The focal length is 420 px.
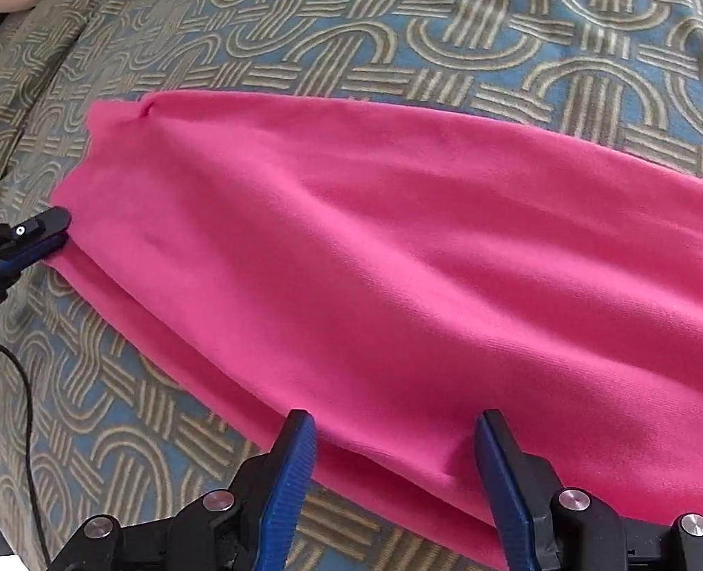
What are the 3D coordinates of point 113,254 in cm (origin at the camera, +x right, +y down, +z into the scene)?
(-12.6, -1.7, 19.9)

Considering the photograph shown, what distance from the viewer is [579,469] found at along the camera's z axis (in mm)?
103

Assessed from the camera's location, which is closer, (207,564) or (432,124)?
(207,564)

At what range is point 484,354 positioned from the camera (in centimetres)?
11.9

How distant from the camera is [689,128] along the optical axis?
0.406ft

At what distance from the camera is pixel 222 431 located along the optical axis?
0.153 meters

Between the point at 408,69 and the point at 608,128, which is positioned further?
the point at 408,69

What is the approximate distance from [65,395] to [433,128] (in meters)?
0.231

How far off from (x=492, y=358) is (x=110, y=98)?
12.63 inches

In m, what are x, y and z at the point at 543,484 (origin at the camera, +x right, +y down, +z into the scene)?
(0.041, 0.043, 0.078)

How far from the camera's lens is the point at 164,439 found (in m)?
0.163

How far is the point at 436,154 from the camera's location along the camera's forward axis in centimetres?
15.1

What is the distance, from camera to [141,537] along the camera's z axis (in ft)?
0.230

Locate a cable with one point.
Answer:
(29, 411)

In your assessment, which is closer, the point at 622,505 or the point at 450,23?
the point at 622,505

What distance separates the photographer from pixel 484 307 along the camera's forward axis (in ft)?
0.416

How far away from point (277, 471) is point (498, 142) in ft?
0.425

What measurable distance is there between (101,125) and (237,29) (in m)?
0.112
